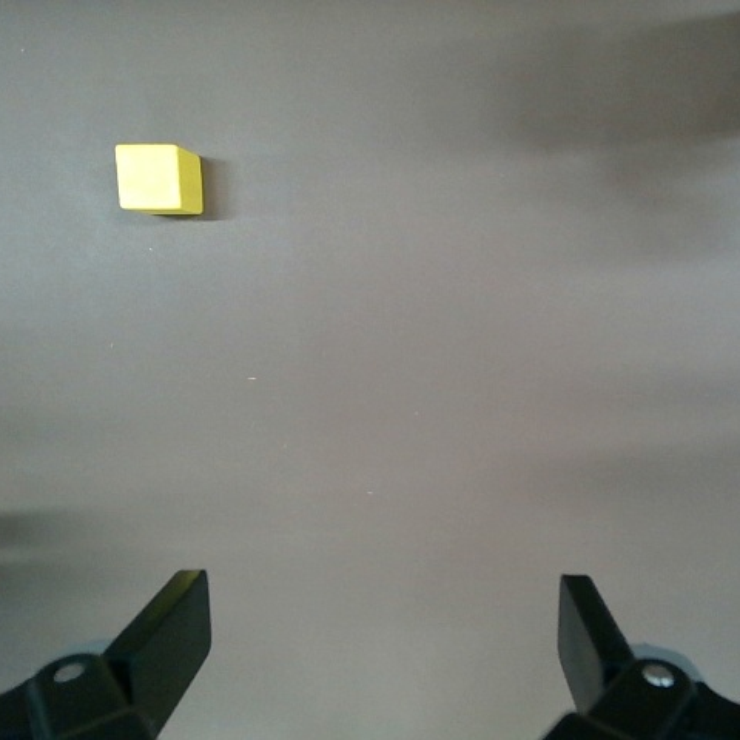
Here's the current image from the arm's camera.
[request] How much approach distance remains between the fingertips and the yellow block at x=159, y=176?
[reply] 32.6 centimeters
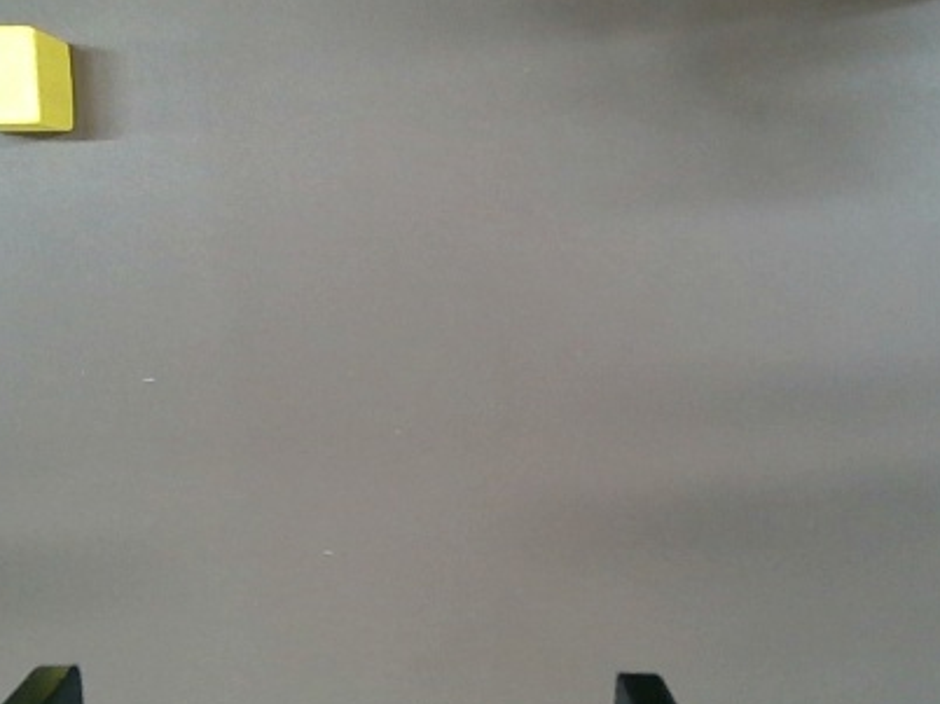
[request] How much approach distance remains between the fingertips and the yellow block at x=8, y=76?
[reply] 32.7 centimeters
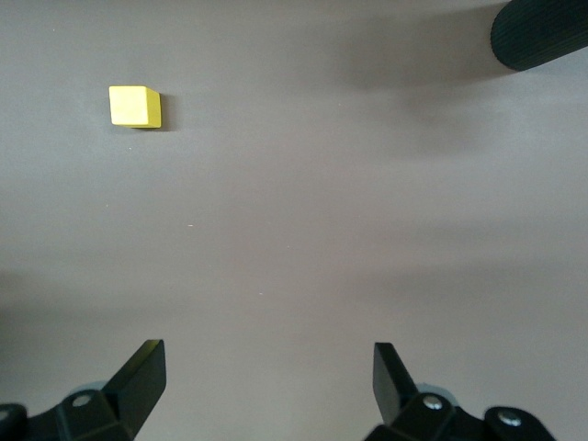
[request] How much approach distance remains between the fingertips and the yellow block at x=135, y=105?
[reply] 32.6 centimeters
